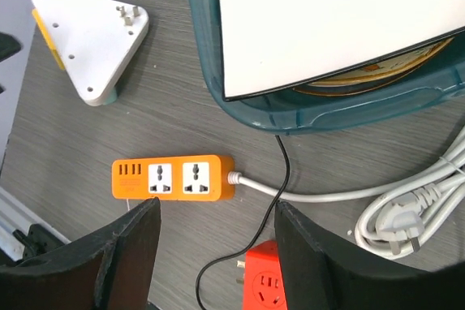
Would pulling the red cube socket seen at x=264, y=291 toward the white triangular socket seen at x=96, y=32 mean dragging it to the right in the image? Answer: no
Turned a quarter turn clockwise, would the orange power strip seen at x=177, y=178 sit above the red cube socket seen at x=264, y=291 in the picture? Answer: yes
Measuring how far the white triangular socket seen at x=96, y=32 is from the orange power strip, with the tape's end hooked on the orange power strip, which way does the tape run across the photo: right or left? Answer: left
